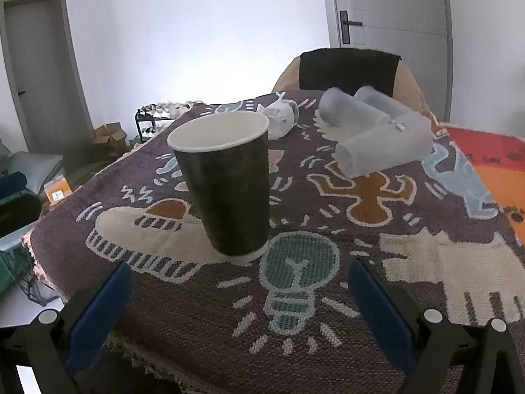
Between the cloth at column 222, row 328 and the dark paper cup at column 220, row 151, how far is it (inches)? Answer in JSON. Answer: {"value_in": 5.7}
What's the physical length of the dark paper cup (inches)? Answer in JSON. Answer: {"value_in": 5.4}
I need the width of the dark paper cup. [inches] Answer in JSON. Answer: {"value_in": 2.7}
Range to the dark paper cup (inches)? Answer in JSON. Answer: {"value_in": 7.6}
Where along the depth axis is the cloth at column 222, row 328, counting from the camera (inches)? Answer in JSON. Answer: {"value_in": 8.0}
